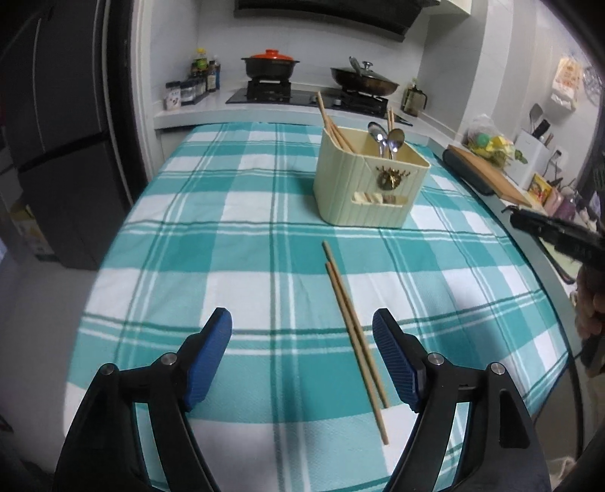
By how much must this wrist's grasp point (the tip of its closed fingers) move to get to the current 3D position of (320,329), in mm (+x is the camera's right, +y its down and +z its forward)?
(21, 49, 109)

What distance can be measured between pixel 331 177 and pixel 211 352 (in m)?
0.283

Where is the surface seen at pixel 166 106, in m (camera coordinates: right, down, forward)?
(-0.480, -0.514, 0.614)

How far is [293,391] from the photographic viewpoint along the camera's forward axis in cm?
19.0

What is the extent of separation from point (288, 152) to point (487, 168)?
0.679m

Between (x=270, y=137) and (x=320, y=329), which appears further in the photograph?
(x=270, y=137)

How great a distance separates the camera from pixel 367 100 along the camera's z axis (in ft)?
2.759

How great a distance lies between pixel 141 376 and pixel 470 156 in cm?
93.4

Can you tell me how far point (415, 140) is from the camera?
74.5cm

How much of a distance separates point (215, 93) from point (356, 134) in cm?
86.6

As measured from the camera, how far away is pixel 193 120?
0.620 m

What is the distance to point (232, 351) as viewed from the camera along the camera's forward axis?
0.209 meters

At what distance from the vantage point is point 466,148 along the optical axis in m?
0.779

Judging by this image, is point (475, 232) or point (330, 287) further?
point (475, 232)

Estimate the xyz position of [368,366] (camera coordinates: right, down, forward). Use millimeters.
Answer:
(70, 120, 214)

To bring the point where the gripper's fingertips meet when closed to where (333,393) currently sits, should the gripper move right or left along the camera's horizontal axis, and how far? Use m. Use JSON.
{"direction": "right", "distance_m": 0.031}

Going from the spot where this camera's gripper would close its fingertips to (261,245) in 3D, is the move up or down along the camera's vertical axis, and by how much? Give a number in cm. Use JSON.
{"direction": "up", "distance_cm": 4.1}

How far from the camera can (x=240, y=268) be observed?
0.282 m

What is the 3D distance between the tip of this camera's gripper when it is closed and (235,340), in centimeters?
12.3

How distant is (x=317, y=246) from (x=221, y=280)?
0.138 metres

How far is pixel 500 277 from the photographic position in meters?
0.327

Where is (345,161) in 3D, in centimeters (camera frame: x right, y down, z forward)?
(5.8, -11.5, 28.3)

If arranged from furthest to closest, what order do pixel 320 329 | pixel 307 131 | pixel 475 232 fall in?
pixel 307 131
pixel 475 232
pixel 320 329

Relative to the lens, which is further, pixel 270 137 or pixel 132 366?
pixel 270 137

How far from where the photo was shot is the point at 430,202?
0.463m

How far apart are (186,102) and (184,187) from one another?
552 millimetres

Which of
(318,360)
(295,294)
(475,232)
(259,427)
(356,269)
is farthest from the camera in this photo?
(475,232)
